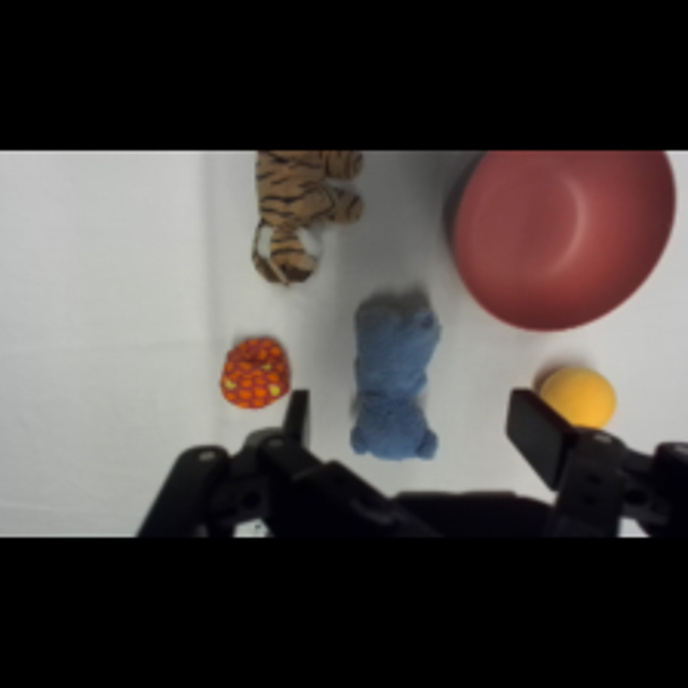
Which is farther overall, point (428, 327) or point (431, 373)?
point (431, 373)

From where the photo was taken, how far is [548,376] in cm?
40.2

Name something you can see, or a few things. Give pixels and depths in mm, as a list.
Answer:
- bowl [563,234]: 350 mm

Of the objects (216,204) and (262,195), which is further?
(216,204)

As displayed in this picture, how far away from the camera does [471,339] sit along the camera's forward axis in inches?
15.38

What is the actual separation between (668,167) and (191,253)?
406 millimetres

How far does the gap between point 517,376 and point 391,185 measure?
0.783 feet

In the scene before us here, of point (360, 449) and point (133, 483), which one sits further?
point (133, 483)

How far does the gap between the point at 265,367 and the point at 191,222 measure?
0.16 m

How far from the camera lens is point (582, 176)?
1.075ft

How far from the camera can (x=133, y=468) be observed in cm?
44.4

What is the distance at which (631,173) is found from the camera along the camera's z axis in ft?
0.99

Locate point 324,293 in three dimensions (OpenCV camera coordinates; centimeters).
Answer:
(-2.2, -5.6, 37.7)

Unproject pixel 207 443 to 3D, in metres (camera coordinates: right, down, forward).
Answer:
(-0.161, 0.111, 0.433)

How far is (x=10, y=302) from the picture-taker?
0.38 metres

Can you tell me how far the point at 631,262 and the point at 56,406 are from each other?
23.47 inches

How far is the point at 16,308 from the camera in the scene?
0.39m

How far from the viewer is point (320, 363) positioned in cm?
40.1
